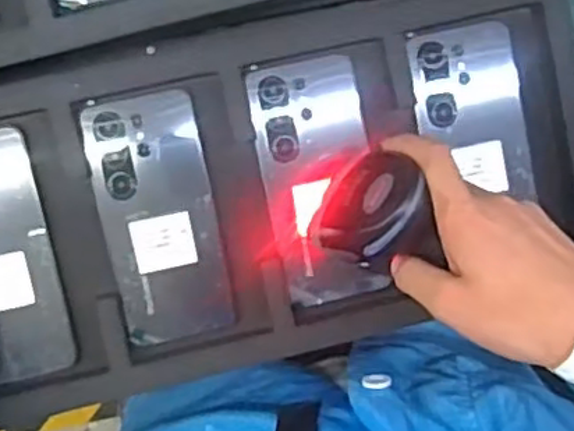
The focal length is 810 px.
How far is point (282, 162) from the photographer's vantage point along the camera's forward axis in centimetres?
56.0

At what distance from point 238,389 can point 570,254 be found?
321mm

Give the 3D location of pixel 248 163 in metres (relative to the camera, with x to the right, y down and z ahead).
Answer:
(-0.026, -0.036, 0.557)

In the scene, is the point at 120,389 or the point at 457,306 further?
the point at 120,389

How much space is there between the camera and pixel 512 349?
42.2cm

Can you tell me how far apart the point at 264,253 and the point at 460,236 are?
0.533ft

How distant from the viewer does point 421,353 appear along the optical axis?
2.101 ft

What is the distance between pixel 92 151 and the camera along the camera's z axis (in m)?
0.542

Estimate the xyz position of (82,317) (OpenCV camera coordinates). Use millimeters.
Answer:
(-140, 70, 551)

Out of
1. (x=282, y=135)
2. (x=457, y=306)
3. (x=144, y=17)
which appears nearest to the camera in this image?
(x=457, y=306)

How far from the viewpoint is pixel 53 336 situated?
1.809 feet

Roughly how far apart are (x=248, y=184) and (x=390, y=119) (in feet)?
0.360

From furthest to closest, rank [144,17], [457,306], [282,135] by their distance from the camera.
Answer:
[282,135] > [144,17] > [457,306]

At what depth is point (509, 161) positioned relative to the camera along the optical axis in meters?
0.583

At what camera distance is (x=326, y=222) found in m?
0.488

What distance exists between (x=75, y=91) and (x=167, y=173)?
0.269 feet

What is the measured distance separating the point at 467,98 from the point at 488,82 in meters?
0.019

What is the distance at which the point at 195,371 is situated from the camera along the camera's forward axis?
0.557 m

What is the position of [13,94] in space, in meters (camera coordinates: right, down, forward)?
(-0.182, -0.081, 0.531)

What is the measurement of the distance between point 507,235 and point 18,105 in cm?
32.3

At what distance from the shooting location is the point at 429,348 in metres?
0.650

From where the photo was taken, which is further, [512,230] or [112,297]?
[112,297]
